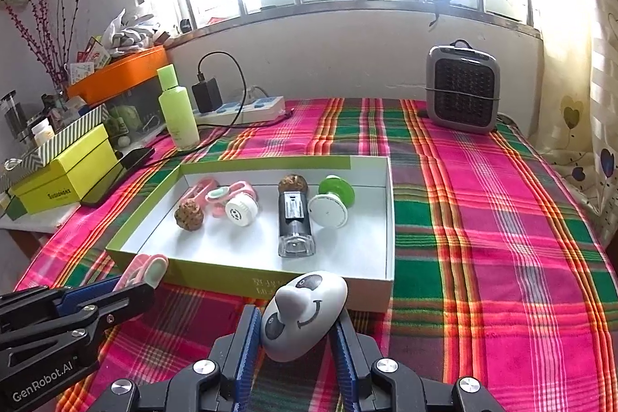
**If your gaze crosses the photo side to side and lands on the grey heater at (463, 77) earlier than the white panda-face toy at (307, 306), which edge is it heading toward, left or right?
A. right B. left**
B.

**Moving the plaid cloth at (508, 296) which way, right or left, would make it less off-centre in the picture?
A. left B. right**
A.

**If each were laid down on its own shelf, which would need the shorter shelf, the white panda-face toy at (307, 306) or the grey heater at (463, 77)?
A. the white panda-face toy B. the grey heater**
A.

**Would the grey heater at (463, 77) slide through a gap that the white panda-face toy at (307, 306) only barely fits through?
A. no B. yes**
A.

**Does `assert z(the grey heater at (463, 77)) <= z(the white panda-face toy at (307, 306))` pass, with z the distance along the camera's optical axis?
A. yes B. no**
B.

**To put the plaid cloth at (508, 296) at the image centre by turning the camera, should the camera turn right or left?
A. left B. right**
B.

